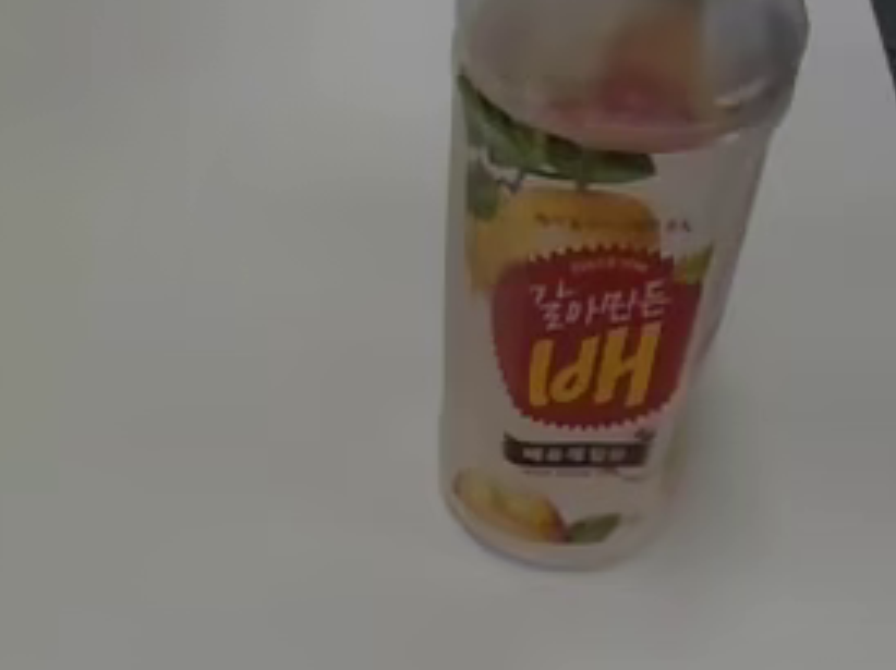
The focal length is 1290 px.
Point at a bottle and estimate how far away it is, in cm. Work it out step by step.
Location: (622, 60)
Opposite edges: (455, 46), (768, 141)
Apparent size = sqrt((768 - 455)^2 + (141 - 46)^2) = 327 px
Physical size ≈ 6.2 cm
Depth = focal length * physical size / apparent size = 1290 * 6.2 / 327 = 24.5 cm
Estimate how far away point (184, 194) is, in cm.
43.5
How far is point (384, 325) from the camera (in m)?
0.40
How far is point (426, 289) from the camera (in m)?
0.41
